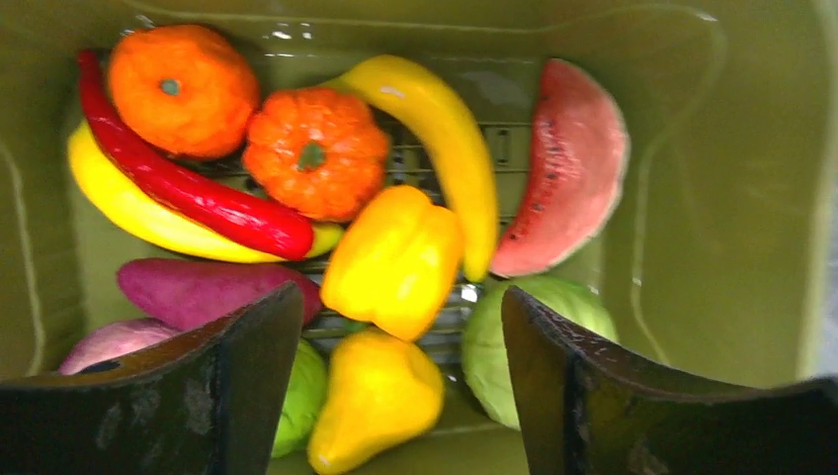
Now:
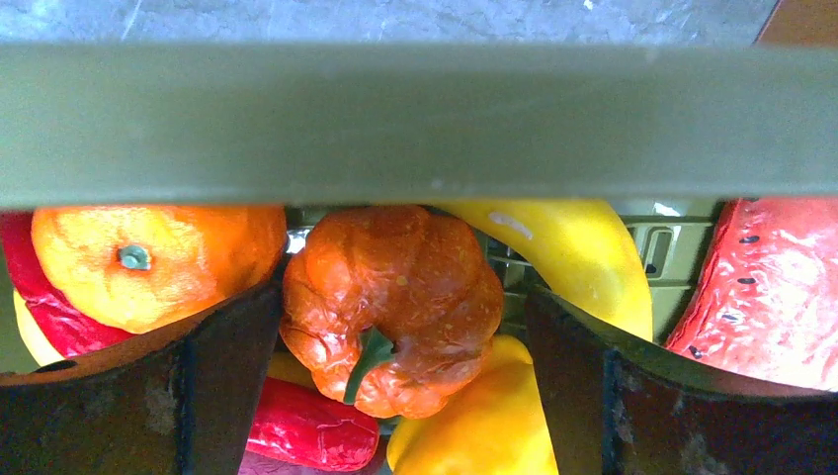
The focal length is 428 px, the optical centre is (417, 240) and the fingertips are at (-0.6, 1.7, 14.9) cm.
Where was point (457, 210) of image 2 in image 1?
[363, 86]
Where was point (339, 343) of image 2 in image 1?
[289, 155]
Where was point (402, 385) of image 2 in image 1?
[328, 180]
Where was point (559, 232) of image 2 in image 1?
[423, 94]
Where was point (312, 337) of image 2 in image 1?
[274, 150]
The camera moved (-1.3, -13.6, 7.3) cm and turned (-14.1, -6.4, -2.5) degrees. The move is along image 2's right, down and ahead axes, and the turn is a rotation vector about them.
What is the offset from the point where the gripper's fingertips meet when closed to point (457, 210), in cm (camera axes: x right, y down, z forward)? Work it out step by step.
In image 1: (363, 86)
Lens distortion: small
Corrected for the turn = (363, 86) rotated by (14.1, 6.4, 2.5) degrees = (417, -47)
Parallax in y = -47 − 210 = -257 px
Pixels from centre = -47 − 240 = -287 px
Depth = (focal length × move down − pixels from centre × move ahead) ÷ parallax = (428 × (-13.6) − (-287) × 7.3) ÷ (-257) = (-5820.8 − (-2095.1)) ÷ (-257) = -3725.7 ÷ (-257) = 14.5 cm
Right of the camera = (x − centre x) × depth ÷ focal length = (457 − 417) × 14.5 ÷ 428 = 1.4 cm
Down from the camera = (y − centre y) × depth ÷ focal length = (210 − 240) × 14.5 ÷ 428 = -1.0 cm
Offset = (right, down, depth) − fingertips = (1.4, -1.0, 14.5) − (-0.6, 1.7, 14.9) = (2.0, -2.7, -0.4) cm
Would closing now pinch that exact spot? no
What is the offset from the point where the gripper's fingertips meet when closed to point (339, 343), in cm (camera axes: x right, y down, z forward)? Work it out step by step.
In image 1: (289, 155)
Lens distortion: small
Corrected for the turn = (289, 155) rotated by (14.1, 6.4, 2.5) degrees = (338, 36)
Parallax in y = 36 − 343 = -307 px
Pixels from centre = 36 − 240 = -204 px
Depth = (focal length × move down − pixels from centre × move ahead) ÷ parallax = (428 × (-13.6) − (-204) × 7.3) ÷ (-307) = (-5820.8 − (-1489.2)) ÷ (-307) = -4331.6 ÷ (-307) = 14.1 cm
Right of the camera = (x − centre x) × depth ÷ focal length = (339 − 417) × 14.1 ÷ 428 = -2.6 cm
Down from the camera = (y − centre y) × depth ÷ focal length = (343 − 240) × 14.1 ÷ 428 = 3.4 cm
Offset = (right, down, depth) − fingertips = (-2.6, 3.4, 14.1) − (-0.6, 1.7, 14.9) = (-2.0, 1.7, -0.8) cm
Would closing now pinch that exact spot? yes
